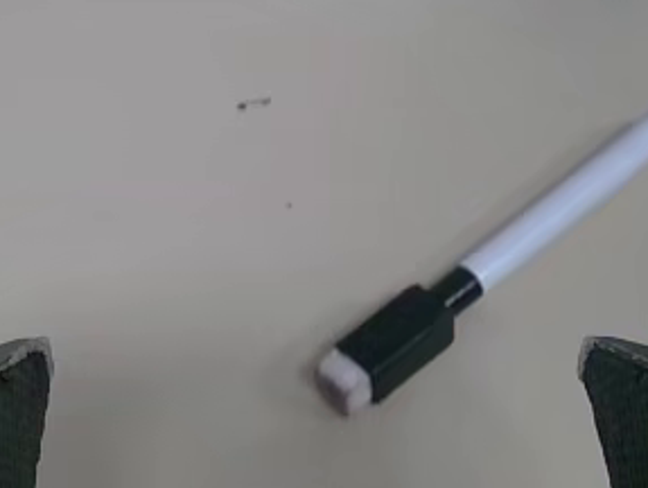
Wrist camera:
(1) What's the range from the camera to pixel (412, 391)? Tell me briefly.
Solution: The depth of pixel (412, 391) is 181 mm.
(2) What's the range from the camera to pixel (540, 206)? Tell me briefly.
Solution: The depth of pixel (540, 206) is 203 mm.
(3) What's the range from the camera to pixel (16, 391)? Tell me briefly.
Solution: The depth of pixel (16, 391) is 89 mm.
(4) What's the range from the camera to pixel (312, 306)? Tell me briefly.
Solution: The depth of pixel (312, 306) is 198 mm.
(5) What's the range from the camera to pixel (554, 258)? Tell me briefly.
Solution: The depth of pixel (554, 258) is 200 mm.
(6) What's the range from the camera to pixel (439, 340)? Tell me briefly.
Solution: The depth of pixel (439, 340) is 182 mm.
